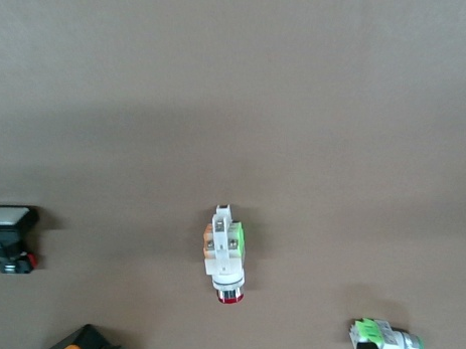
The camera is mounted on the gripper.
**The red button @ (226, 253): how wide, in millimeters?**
32 mm

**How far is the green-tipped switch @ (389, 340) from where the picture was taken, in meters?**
0.354 m

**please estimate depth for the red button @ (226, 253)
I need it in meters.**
0.317 m

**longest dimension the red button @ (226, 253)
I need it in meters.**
0.084 m

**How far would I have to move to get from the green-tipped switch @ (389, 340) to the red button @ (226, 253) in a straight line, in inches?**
6.7 in

